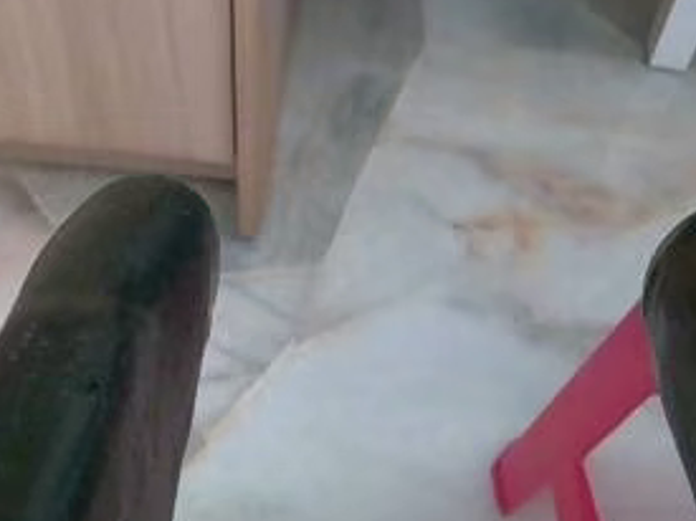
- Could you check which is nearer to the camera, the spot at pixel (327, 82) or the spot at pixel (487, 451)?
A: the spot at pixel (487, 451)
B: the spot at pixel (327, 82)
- A
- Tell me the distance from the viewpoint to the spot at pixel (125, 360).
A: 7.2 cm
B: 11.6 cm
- A
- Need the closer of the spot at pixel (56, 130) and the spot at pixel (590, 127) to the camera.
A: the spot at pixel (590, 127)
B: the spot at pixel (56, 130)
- B
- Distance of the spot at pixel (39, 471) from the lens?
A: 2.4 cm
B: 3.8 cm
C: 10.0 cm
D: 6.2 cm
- D
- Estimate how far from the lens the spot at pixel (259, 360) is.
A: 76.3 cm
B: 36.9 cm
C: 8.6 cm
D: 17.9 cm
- A
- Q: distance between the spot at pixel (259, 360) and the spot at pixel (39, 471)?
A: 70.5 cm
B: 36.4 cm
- A
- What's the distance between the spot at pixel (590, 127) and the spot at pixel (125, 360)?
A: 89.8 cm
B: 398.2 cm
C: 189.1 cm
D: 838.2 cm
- A
